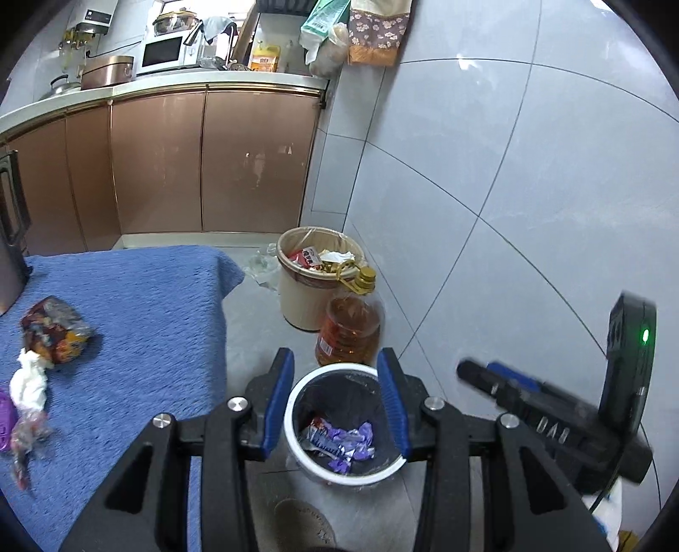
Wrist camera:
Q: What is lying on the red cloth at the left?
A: The cloth at the left is blue, not red, and some crumpled wrappers are lying on it.
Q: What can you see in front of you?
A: I see a kitchen with brown cabinets, a tiled wall, waste bins and a large bottle on the floor, and a cloth-covered surface with wrappers on it at the left.
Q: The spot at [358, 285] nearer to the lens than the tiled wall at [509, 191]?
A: no
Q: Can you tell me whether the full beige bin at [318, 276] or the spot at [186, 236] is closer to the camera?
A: the full beige bin at [318, 276]
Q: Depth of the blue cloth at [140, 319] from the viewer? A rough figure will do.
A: 0.25 meters
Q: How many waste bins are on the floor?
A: There are two waste bins on the floor.
